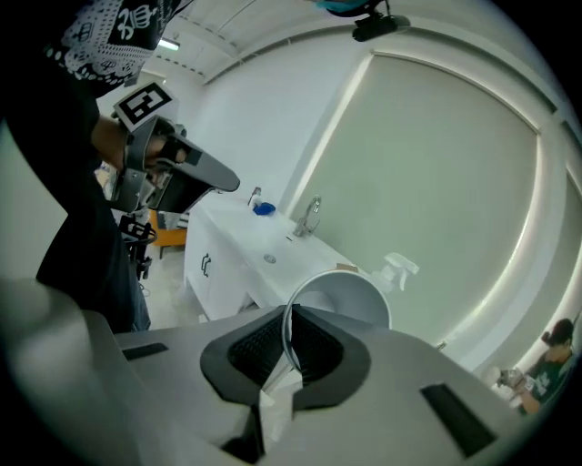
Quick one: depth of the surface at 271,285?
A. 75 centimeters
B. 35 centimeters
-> B
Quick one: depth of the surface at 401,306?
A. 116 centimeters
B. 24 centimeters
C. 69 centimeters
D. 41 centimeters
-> C
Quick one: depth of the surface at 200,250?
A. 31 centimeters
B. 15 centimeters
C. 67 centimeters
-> C
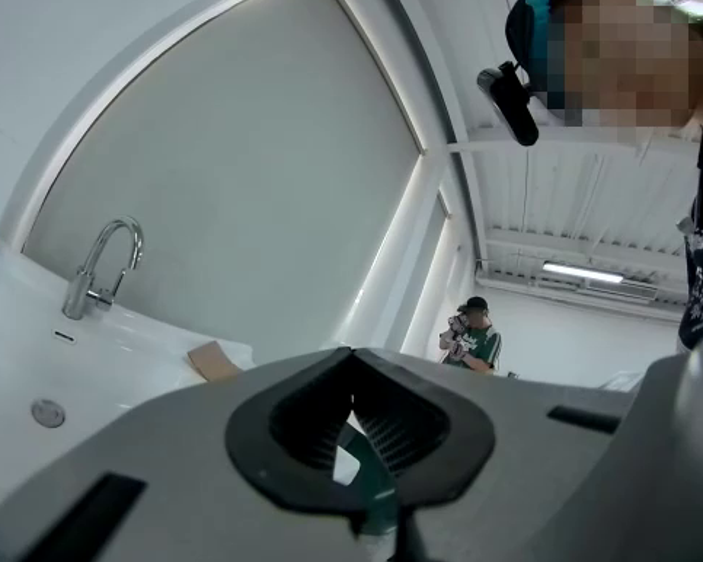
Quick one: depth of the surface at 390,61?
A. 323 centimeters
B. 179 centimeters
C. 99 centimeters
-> C
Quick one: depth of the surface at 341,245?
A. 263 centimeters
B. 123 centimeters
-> B
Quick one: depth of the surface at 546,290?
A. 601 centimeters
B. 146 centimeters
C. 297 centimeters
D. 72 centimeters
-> C
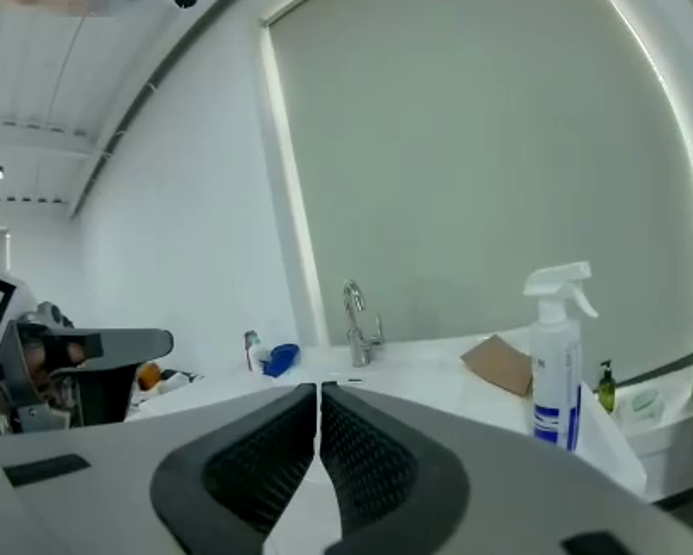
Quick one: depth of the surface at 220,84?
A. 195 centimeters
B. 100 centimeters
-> B
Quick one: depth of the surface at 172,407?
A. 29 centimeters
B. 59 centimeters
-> B
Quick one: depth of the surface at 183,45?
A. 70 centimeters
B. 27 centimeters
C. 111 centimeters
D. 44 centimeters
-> C
